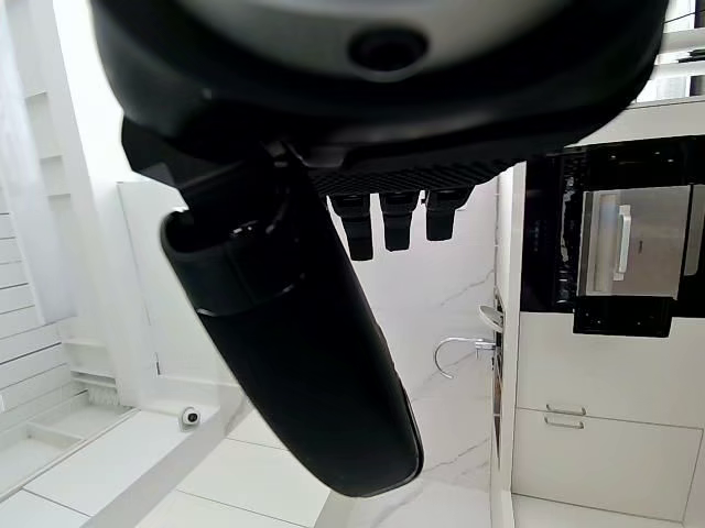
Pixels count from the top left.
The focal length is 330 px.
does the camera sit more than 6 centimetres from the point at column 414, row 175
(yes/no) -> yes
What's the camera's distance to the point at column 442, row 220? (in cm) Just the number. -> 15.3
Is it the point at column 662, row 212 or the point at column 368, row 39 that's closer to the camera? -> point at column 368, row 39
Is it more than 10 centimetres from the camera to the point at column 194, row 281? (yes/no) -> no
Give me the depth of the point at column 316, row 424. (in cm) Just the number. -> 8.1
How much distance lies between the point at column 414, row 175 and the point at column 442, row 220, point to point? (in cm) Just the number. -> 7.3
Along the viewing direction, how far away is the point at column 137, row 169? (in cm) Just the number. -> 6.4
